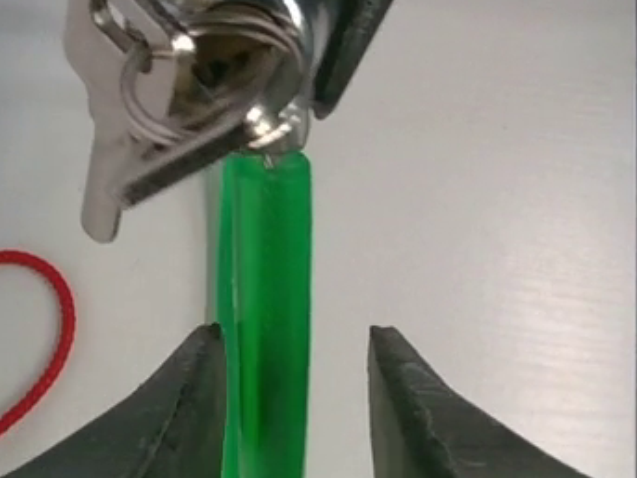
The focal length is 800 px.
Q1. what is distance between the surface at (103, 265) and the surface at (353, 307)
A rough figure will do.
A1. 10 centimetres

Q2. So how far is the surface at (26, 259) from the surface at (132, 97)? A rough figure will do.
A2. 25 centimetres

Q3. Let me check the distance from the surface at (513, 376) to the surface at (4, 250). A rough figure will do.
A3. 21 centimetres

Q4. i need the depth for the surface at (513, 376)
A rough figure will do.
A4. 32 centimetres

Q5. The surface at (4, 250) vs the surface at (132, 97): how much deeper into the scene is the first? A rough figure will do.
A5. 24 centimetres

Q6. In this picture, how far from the camera is the surface at (36, 363)? A rough figure will do.
A6. 31 centimetres

